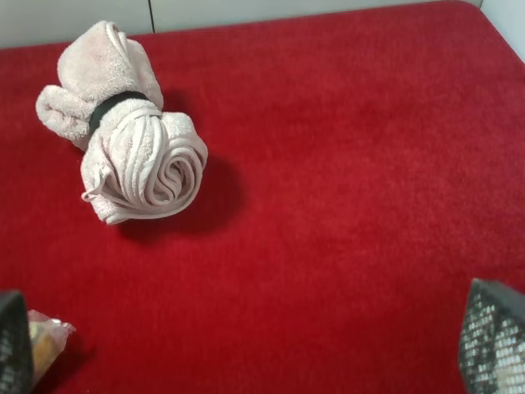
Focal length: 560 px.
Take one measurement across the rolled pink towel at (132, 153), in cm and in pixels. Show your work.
Actual size ≈ 18.4 cm
Edges: (64, 50), (173, 214)
Size in the image = √((173 − 64)² + (214 − 50)²) = 197 px
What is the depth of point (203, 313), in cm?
42.6
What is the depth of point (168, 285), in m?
0.442
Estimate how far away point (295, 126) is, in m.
0.557
